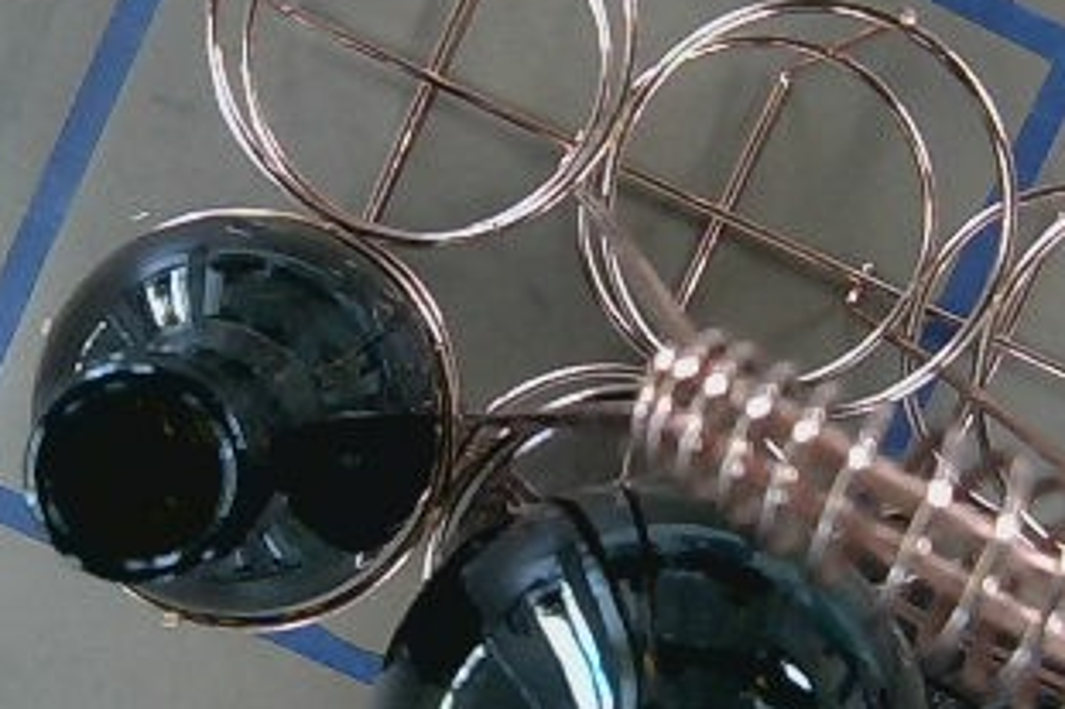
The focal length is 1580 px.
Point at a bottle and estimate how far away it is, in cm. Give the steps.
Location: (268, 320)
Opposite edges: (48, 335), (433, 496)
Apparent size = sqrt((433 - 48)**2 + (496 - 335)**2) = 417 px
Physical size ~ 7.3 cm
Depth = focal length * physical size / apparent size = 1580 * 7.3 / 417 = 27.7 cm
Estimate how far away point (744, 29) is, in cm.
43.3
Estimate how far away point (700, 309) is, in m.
0.441
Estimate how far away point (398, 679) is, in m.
0.207
